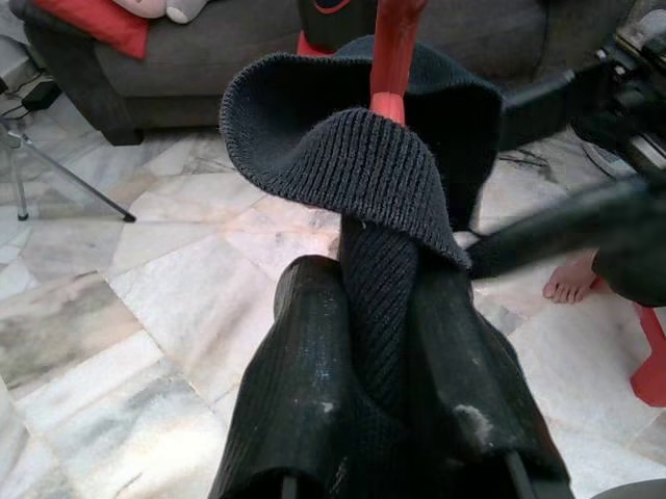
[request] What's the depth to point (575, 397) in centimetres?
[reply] Roughly 87.0 centimeters
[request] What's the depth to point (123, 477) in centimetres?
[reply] Roughly 83.9 centimeters
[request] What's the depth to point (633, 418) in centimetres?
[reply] Roughly 83.9 centimeters
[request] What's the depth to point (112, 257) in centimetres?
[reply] Roughly 124.4 centimeters
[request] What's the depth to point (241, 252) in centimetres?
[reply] Roughly 120.6 centimeters
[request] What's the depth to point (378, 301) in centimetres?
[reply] Roughly 6.9 centimeters
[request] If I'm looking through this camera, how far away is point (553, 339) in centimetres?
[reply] Roughly 95.8 centimeters
